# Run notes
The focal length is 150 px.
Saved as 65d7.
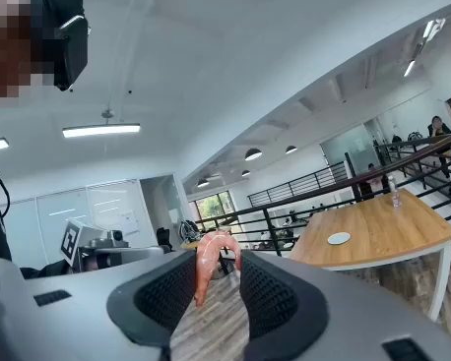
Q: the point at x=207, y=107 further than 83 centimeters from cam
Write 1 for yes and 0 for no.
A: 1
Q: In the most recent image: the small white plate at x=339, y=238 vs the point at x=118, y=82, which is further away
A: the point at x=118, y=82
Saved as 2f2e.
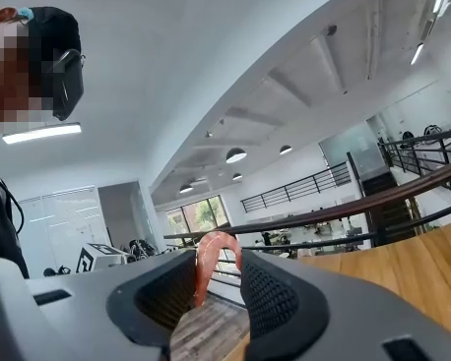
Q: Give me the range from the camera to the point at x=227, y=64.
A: roughly 84 centimeters
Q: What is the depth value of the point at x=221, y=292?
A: roughly 136 centimeters
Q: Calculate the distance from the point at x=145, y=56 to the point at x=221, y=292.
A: roughly 276 centimeters
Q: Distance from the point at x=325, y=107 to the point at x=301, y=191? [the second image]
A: roughly 279 centimeters
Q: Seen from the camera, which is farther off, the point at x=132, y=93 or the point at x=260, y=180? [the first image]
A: the point at x=260, y=180
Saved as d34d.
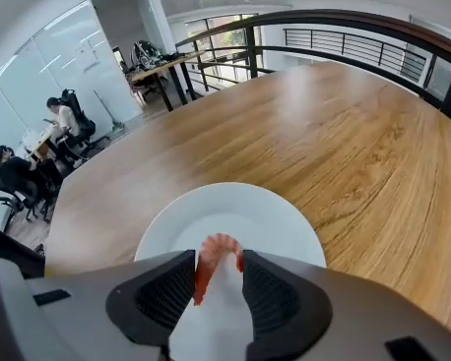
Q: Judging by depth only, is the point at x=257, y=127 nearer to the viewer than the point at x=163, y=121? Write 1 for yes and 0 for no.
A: 1
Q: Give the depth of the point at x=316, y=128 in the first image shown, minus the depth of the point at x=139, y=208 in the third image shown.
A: 447 centimeters
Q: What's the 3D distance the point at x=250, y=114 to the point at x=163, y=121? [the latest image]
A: roughly 16 centimeters
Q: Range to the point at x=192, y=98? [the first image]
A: roughly 223 centimeters
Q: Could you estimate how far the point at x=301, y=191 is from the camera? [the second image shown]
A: roughly 484 centimeters
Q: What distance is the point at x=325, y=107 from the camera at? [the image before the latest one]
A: roughly 376 centimeters
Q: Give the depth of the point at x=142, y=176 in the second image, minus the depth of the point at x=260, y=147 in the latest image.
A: 208 centimeters
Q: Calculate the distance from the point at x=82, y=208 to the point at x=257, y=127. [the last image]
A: roughly 29 centimeters
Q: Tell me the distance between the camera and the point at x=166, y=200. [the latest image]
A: roughly 16 centimeters
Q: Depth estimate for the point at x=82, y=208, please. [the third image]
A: roughly 17 centimeters
